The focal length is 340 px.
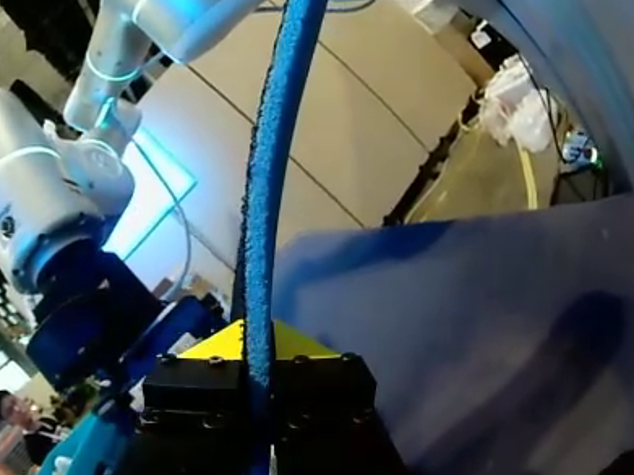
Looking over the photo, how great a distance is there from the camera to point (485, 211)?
1656 millimetres

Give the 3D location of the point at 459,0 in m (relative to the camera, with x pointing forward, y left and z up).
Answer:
(0.443, -0.263, 0.381)

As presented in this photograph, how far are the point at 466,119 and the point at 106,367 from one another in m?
2.89

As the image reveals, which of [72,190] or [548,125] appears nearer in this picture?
[72,190]

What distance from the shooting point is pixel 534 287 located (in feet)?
0.82

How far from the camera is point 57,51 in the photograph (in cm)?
320.8

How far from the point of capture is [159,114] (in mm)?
1902

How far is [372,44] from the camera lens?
7.479 ft

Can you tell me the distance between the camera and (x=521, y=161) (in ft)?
5.36

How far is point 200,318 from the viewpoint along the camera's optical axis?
0.673 feet

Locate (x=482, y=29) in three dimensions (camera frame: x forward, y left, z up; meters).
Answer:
(1.816, -1.191, 1.321)

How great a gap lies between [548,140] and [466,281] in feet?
5.49

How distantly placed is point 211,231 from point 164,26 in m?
1.85

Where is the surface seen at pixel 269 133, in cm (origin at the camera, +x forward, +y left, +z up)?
(7.2, 1.0, 2.3)

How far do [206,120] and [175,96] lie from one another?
26.6 cm

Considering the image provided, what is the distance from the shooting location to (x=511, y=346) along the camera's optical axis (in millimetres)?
231

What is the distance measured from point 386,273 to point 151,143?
162.2 cm

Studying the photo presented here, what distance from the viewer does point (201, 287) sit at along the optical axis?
182.2 centimetres

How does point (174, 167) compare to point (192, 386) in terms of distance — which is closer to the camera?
point (192, 386)

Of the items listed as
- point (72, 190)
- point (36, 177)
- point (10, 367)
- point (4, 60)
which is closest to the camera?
point (36, 177)

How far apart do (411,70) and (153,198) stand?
2.10 meters

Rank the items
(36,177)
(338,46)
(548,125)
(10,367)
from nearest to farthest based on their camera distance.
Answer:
1. (36,177)
2. (548,125)
3. (338,46)
4. (10,367)
